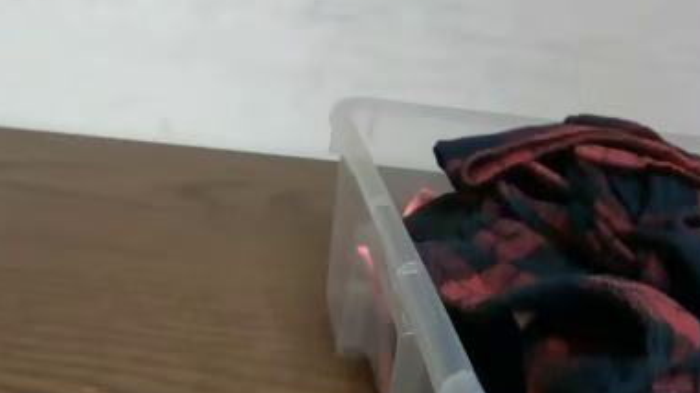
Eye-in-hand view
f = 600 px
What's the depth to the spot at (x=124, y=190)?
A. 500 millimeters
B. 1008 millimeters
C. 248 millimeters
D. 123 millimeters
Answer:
A
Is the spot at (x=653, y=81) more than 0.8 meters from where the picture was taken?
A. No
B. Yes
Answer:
A
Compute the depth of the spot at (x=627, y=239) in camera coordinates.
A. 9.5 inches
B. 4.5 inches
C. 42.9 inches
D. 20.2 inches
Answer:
A
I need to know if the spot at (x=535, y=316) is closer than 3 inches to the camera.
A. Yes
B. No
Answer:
B
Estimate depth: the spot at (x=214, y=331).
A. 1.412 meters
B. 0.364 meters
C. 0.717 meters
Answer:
B
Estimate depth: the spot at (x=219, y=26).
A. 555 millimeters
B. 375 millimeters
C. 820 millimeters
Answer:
A
